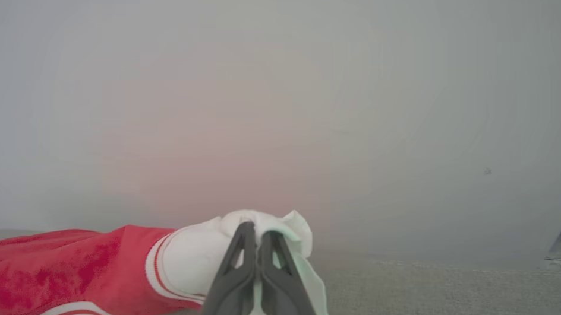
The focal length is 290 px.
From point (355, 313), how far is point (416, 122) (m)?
0.177
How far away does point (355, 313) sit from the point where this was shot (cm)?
22.6
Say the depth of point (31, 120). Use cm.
33.2
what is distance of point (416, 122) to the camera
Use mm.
286
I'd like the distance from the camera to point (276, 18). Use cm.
24.4
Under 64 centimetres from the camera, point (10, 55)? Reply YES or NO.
YES
